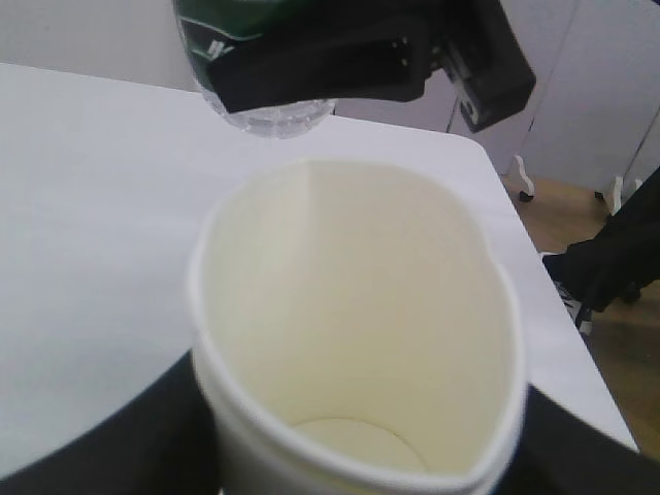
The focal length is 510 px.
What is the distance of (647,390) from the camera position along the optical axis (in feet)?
4.113

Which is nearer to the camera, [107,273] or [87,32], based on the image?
[107,273]

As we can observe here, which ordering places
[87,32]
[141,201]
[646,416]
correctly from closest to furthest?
[141,201]
[87,32]
[646,416]

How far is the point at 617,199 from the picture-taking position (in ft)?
6.904

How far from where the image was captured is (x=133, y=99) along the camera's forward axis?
48.7 cm

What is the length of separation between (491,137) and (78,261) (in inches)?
73.36

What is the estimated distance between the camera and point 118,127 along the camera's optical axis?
432mm

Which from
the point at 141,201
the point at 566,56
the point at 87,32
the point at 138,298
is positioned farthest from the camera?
the point at 566,56

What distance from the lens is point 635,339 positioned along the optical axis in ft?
4.618

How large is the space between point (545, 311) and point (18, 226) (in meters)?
0.314

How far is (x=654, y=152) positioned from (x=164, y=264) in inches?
89.64

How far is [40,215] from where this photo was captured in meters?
0.311

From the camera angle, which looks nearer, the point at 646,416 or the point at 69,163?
the point at 69,163

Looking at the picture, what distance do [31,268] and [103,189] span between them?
3.57 inches

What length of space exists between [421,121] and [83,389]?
169.0 centimetres

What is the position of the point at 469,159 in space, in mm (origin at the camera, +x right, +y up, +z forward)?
(134, 68, 486)

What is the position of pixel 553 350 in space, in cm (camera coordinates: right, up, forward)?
(12.2, -6.5, 27.9)

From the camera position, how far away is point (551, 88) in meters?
1.846

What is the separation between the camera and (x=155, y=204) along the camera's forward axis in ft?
1.116

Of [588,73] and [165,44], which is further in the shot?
[588,73]

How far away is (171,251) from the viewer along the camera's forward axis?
30.1 centimetres

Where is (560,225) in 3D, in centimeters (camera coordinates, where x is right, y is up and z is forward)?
(87.6, 2.1, 194.1)

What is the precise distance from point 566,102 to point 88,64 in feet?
5.400
